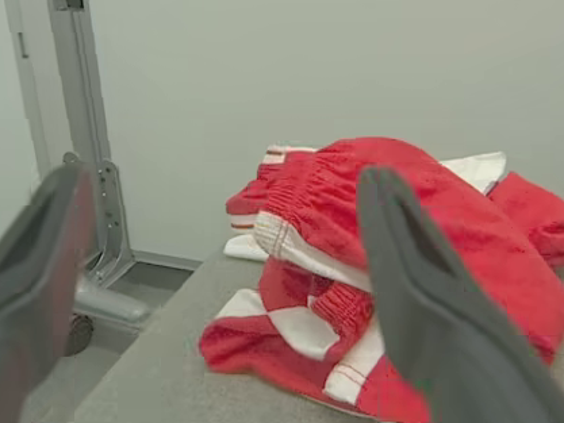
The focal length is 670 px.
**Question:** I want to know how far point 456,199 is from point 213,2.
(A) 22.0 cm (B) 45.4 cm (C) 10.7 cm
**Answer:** (B) 45.4 cm

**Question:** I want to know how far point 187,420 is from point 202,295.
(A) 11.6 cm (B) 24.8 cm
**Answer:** (A) 11.6 cm

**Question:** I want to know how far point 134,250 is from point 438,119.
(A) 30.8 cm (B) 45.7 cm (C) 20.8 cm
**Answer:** (B) 45.7 cm

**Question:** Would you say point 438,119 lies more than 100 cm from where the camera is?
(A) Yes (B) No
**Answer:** (B) No

